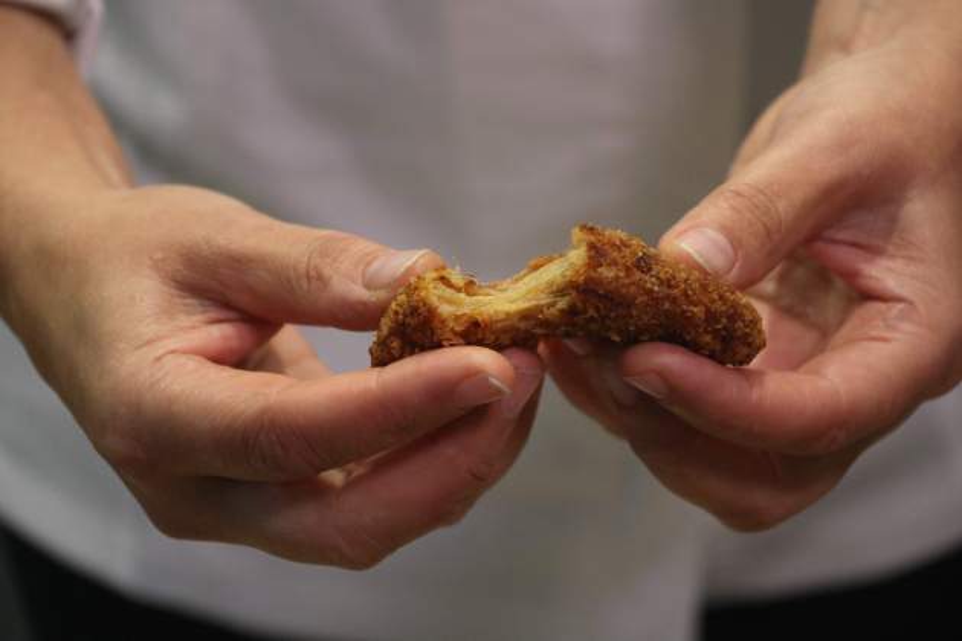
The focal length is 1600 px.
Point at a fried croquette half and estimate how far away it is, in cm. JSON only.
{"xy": [576, 304], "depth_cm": 37.4}
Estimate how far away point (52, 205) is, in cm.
43.0
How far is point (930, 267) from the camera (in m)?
0.429
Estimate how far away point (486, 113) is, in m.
0.500
